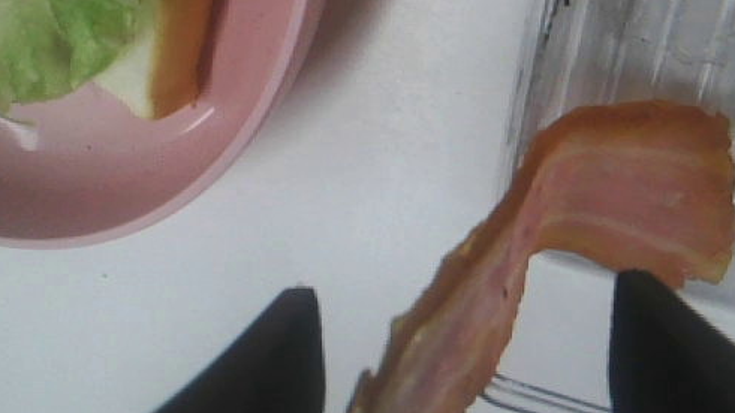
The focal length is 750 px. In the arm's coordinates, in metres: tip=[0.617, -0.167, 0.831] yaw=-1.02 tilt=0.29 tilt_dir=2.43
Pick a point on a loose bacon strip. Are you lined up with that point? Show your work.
Loose bacon strip: at (610, 202)
Going straight down, the gripper lands at: (453, 333)
Error right in the image ≈ 0.021 m
Error up in the image ≈ -0.009 m (measured parallel to the ground, though from here the point appears above the landing spot)
Image right, in the arm's axes = (cos(yaw), sin(yaw)) = (cos(-1.02), sin(-1.02)) = (0.523, -0.852)
Image up, in the arm's axes = (-sin(yaw), cos(yaw)) = (0.852, 0.523)
Move = error right · image right + error up · image up = 0.021 · (0.523, -0.852) + (-0.009) · (0.852, 0.523) = (0.003, -0.023) m
New position = tip + move = (0.617, -0.167) + (0.003, -0.023) = (0.620, -0.190) m
Length of the move = √(0.003² + (-0.023)²) = 0.023 m
Lined up (within 0.02 m)? 0.023 ≥ 0.02, so no
